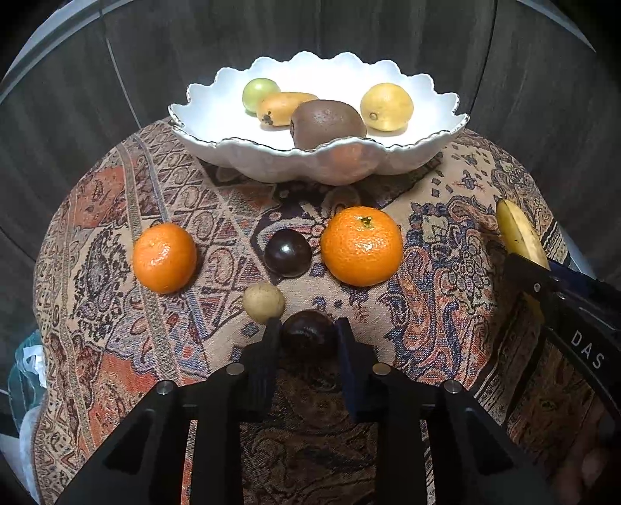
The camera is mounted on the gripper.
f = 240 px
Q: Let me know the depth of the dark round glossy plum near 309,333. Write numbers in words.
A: eleven centimetres
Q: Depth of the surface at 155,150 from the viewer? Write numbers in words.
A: twenty-four centimetres
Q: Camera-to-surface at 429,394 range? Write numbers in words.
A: six centimetres
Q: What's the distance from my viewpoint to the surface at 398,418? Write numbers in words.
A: five centimetres
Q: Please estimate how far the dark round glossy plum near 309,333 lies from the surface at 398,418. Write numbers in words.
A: six centimetres
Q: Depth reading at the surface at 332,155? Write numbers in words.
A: twelve centimetres
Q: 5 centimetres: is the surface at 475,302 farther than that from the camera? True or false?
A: true
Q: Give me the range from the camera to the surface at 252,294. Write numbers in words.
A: twelve centimetres
